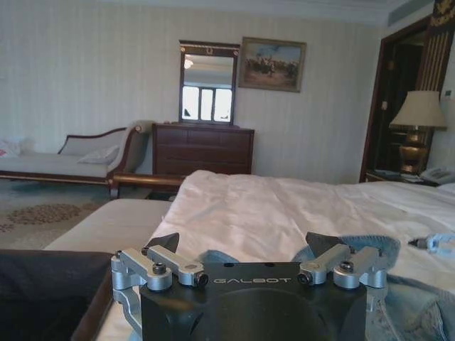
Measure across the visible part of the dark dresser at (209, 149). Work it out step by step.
Physical span: about 113.4 cm
Endpoints: (153, 148), (252, 151)
Span in pixels = sqrt((252 - 153)^2 + (151 - 148)^2) = 99 px
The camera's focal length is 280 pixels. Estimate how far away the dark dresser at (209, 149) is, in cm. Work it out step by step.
Depth = focal length * physical span / span in pixels = 280 * 113.4 / 99 = 320.7 cm
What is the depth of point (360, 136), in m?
3.78
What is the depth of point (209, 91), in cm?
356.5
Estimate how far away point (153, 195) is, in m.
3.26
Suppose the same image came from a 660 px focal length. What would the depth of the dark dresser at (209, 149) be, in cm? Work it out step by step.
Depth = focal length * physical span / span in pixels = 660 * 113.4 / 99 = 756.0 cm
